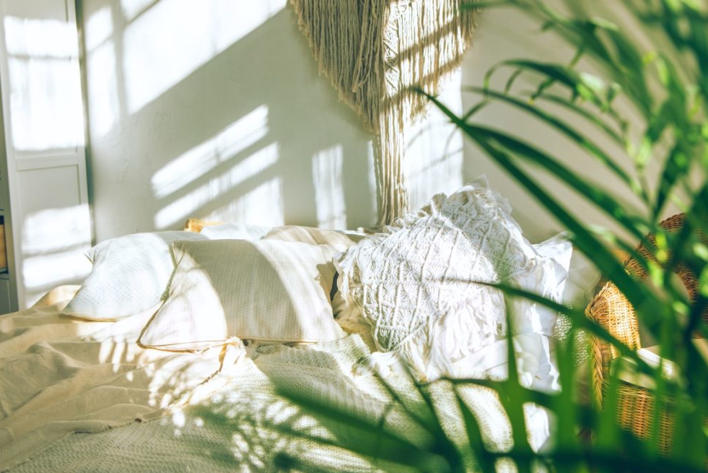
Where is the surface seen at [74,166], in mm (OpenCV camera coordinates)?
(-1412, -354, 3323)

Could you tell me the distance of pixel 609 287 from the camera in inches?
78.5

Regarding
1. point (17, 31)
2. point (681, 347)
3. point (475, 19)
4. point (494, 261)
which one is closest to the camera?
point (681, 347)

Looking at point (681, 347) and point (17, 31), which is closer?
point (681, 347)

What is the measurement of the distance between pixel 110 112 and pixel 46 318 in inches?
55.0

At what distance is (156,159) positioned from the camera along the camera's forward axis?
3.23 meters

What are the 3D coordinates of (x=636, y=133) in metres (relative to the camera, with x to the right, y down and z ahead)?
(0.92, -0.33, 2.14)

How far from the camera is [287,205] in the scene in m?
2.99

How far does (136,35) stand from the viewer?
3150mm

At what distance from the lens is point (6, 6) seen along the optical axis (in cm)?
295

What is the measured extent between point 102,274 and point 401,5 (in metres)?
1.52

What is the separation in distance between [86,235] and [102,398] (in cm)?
194

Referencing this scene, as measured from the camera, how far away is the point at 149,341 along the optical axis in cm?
202

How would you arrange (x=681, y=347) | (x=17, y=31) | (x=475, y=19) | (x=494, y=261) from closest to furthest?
(x=681, y=347) → (x=494, y=261) → (x=475, y=19) → (x=17, y=31)

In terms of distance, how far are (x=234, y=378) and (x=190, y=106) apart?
168 centimetres

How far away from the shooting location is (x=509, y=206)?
228cm

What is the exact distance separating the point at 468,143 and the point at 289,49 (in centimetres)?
89

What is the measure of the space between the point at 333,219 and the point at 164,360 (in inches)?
46.9

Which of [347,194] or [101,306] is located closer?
[101,306]

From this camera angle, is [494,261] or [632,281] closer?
[632,281]

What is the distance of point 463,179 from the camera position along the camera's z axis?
273 cm

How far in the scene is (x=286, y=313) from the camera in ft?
6.84

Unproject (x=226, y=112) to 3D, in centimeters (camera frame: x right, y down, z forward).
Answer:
(-59, -57, 304)
